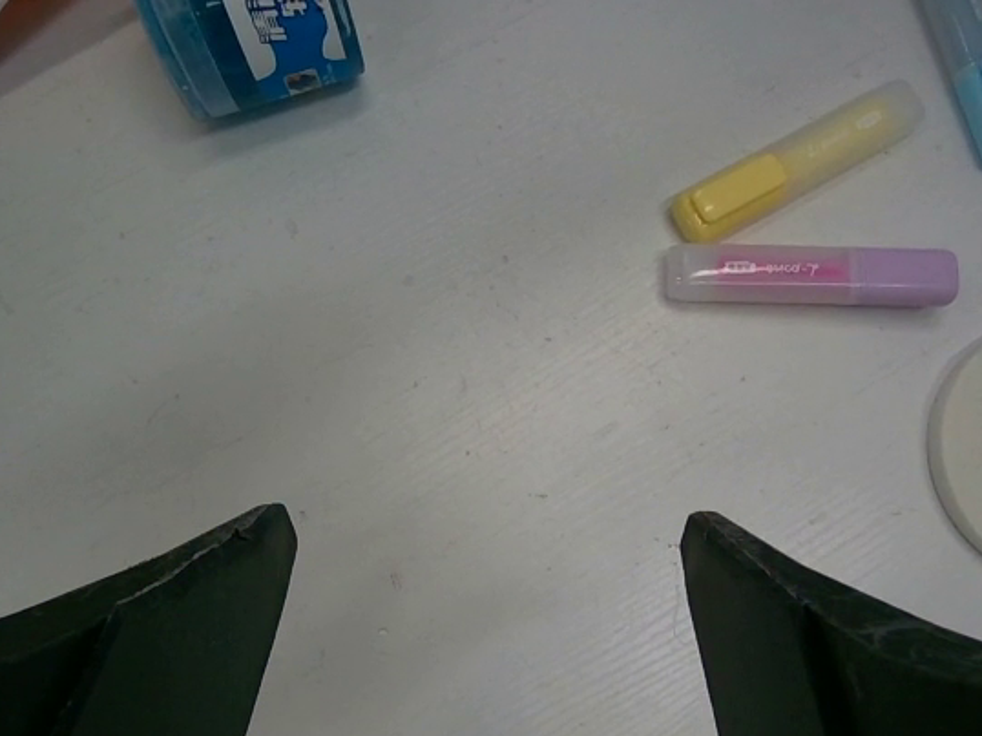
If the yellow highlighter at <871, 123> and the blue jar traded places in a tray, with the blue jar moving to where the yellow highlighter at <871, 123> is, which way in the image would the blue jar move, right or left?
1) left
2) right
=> 2) right
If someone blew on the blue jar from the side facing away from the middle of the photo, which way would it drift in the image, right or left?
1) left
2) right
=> 2) right
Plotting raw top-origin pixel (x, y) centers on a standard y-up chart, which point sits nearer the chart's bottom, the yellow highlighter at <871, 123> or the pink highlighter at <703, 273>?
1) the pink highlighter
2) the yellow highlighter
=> 2) the yellow highlighter
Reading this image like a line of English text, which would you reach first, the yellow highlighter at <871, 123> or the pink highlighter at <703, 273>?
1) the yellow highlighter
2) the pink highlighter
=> 2) the pink highlighter
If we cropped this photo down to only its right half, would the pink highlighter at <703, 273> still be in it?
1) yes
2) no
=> 1) yes
